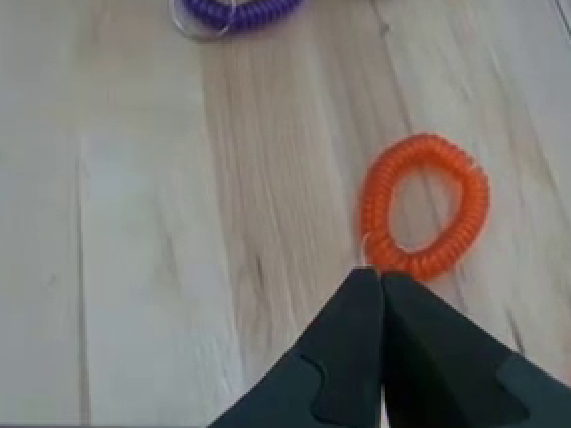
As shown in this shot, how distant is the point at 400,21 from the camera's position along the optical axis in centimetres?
26.8

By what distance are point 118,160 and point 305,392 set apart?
164 mm

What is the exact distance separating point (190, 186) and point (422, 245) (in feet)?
0.266

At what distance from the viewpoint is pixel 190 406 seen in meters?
0.189

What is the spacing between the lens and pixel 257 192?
0.221 metres

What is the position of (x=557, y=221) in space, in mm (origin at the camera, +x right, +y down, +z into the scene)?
(102, 2, 241)

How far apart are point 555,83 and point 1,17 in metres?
0.218

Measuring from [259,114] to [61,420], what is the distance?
0.383ft

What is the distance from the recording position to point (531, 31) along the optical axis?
0.923 ft

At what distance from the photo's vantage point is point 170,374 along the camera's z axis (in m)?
0.191

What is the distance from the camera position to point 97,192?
0.688ft

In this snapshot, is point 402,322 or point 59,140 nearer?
point 402,322

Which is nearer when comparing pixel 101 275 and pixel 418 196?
pixel 101 275

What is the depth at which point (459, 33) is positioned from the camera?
0.272 m

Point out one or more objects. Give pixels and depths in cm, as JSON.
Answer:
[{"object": "red keychain", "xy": [426, 206], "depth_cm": 23.2}]

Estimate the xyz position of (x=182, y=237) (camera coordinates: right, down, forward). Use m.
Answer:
(-0.032, 0.007, 0.209)

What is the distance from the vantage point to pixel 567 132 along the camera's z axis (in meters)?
0.261
